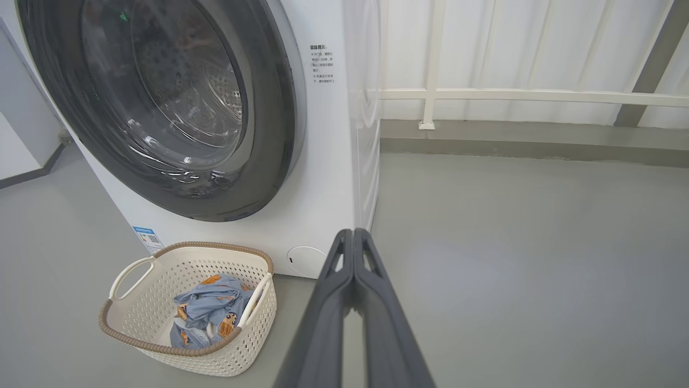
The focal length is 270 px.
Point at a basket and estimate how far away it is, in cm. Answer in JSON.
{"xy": [137, 313], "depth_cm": 49.5}
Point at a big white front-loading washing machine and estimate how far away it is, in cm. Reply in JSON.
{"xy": [213, 92], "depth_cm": 45.1}
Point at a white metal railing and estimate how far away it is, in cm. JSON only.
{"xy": [434, 93], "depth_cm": 105.9}
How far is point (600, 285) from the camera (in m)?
0.546
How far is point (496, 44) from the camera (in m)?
0.953
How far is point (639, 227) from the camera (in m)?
0.669
